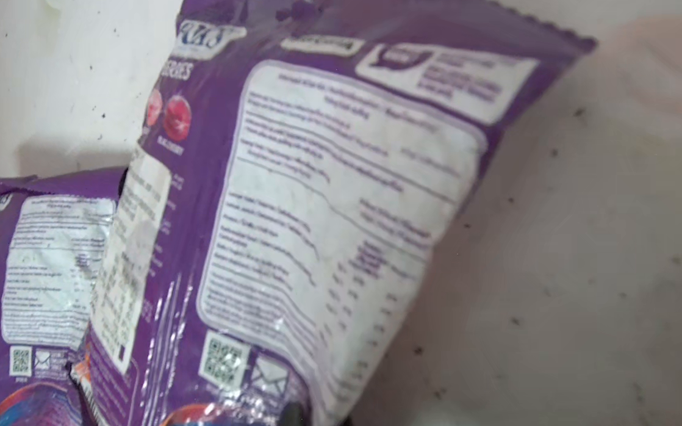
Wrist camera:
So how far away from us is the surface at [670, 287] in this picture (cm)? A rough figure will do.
8 centimetres
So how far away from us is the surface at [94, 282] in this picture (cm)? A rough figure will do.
16 centimetres
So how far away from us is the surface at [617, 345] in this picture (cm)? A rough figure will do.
9 centimetres
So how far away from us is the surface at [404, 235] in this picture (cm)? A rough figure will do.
8 centimetres
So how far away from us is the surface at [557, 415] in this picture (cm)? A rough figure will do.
9 centimetres
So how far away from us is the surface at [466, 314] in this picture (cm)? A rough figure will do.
10 centimetres
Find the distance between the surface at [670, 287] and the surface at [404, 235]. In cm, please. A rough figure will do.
5 centimetres
